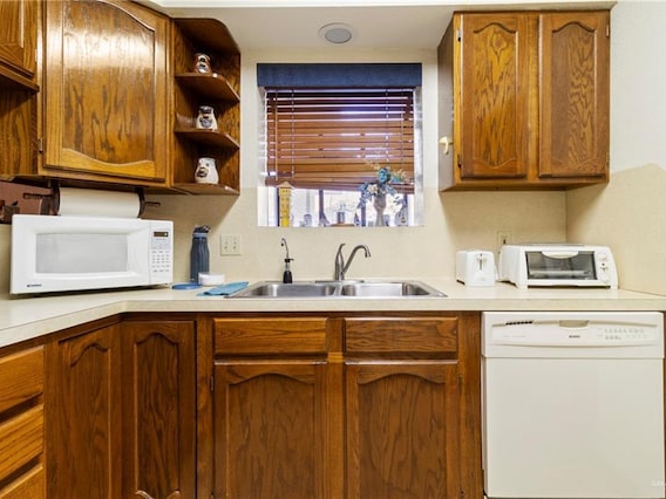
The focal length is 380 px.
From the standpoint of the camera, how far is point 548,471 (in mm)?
1259

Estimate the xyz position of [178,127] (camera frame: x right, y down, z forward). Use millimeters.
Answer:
(-688, -548, 1715)

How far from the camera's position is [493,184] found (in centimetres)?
166

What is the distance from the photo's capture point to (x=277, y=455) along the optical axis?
1.34 meters

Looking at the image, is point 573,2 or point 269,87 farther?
point 269,87

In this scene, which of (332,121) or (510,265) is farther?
(332,121)

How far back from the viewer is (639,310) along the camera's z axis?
126 cm

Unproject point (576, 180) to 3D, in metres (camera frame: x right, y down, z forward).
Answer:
(1.05, -0.30, 1.61)

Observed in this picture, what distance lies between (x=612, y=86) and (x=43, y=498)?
241cm

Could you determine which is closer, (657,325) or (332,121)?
(657,325)

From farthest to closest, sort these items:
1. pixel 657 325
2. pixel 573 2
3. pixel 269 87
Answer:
pixel 269 87
pixel 573 2
pixel 657 325

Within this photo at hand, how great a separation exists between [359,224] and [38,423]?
1502 millimetres

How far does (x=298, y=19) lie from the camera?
1.72m

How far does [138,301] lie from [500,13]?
1.85 metres

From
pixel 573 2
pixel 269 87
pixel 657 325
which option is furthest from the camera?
pixel 269 87

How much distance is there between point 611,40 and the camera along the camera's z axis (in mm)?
1570

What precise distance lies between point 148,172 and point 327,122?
95cm

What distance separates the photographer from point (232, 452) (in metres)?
1.34

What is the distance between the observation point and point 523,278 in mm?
1564

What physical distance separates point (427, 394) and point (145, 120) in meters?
1.54

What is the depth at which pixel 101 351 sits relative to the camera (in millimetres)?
1230

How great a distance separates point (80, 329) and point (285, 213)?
1094mm

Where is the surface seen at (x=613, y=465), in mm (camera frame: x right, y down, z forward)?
(943, 726, 1245)
